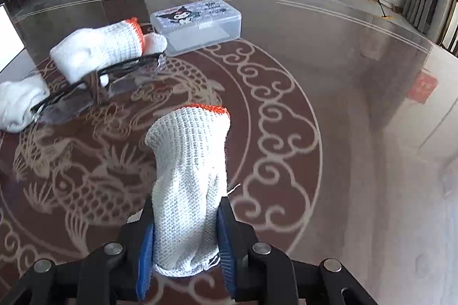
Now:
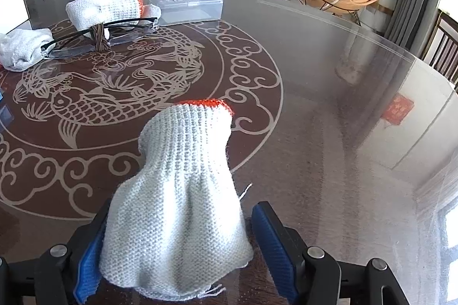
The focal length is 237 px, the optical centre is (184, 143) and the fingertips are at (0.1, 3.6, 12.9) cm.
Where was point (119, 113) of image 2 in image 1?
[129, 208]
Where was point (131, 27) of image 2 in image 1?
[132, 67]
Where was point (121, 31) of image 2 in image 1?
[122, 73]
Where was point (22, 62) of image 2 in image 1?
[15, 125]
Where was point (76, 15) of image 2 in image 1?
[63, 66]
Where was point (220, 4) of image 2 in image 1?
[237, 20]
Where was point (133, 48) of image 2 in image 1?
[138, 98]
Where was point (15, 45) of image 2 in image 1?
[4, 107]
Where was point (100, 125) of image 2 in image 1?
[109, 224]
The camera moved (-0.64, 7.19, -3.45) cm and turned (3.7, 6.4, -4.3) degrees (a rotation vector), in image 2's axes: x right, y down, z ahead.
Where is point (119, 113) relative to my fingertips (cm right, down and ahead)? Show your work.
In image 1: (129, 208)
Lens distortion: small
With the camera's turn undone = (129, 208) rotated by (-3.7, -6.4, 4.3) degrees = (93, 222)
Parallax in y = 222 - 113 = 109 px
Pixels from centre = 222 - 143 = 79 px
Depth = (focal length * move down - pixels from centre * move ahead) / parallax = (237 * 7.19 - 79 * (-3.45)) / 109 = (1704.03 - (-272.55)) / 109 = 1976.58 / 109 = 18.1 cm
Right of the camera = (x - centre x) * depth / focal length = (119 - 184) * 18.1 / 237 = -5.0 cm
Down from the camera = (y - centre y) * depth / focal length = (113 - 143) * 18.1 / 237 = -2.3 cm
From the fingertips = (right, down, depth) - fingertips = (-5.0, -2.3, 18.1) - (0.1, 3.6, 12.9) = (-5.1, -5.9, 5.2) cm
Between the fingers? no
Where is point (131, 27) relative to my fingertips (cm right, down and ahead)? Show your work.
In image 1: (132, 67)
Lens distortion: too large to triangulate
Estimated depth ~ 24.0 cm
Right of the camera ~ -6.1 cm
Down from the camera ~ -13.2 cm
From the fingertips = (right, down, depth) - fingertips = (-6.1, -13.2, 24.0) - (0.1, 3.6, 12.9) = (-6.2, -16.8, 11.1) cm
Between the fingers? no
